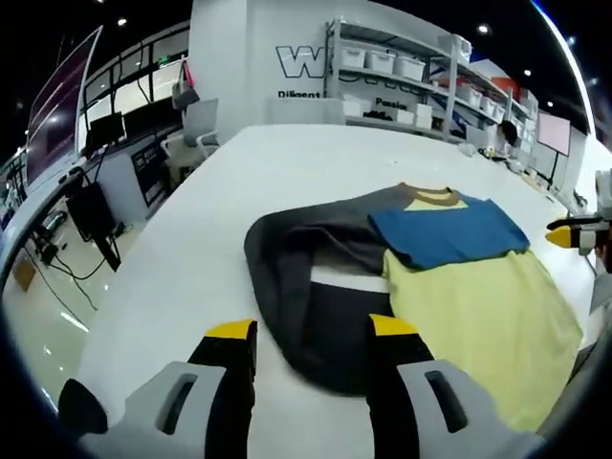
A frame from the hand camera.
Question: Which is further into the scene, the spot at (371, 119) or the spot at (338, 381)?
Answer: The spot at (371, 119).

Question: How far does the spot at (222, 224) lie from the point of view of this shot in mm?
Answer: About 241 mm.

Question: Which would the camera see as farther away: the spot at (451, 189) or the spot at (338, 304)?
Answer: The spot at (451, 189).

Question: Camera-to-spot at (215, 335) range in mm?
Answer: About 83 mm.

Question: Find the depth of the spot at (434, 380). (Unit: mm)
Answer: About 49 mm.

Question: How far is it from the spot at (215, 335) over to the spot at (338, 381) in mm?
Answer: About 83 mm.

